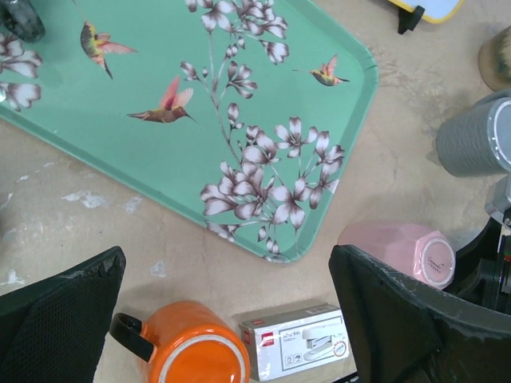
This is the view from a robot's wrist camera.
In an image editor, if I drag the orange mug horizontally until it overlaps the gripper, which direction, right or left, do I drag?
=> right
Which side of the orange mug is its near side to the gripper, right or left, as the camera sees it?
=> right
